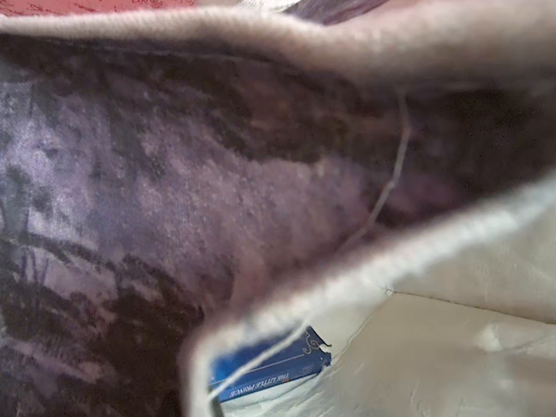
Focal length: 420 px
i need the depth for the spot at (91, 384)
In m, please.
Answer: Its depth is about 0.112 m.
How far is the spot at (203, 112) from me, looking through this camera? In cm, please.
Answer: Roughly 8.0 cm.
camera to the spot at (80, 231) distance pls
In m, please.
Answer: 0.106 m.
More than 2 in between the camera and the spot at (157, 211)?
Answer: yes
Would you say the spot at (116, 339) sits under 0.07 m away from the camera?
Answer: no
